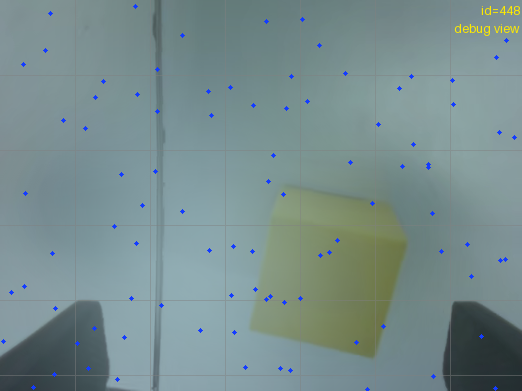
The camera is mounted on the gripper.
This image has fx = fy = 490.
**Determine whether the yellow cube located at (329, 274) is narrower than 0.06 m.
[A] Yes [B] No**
A

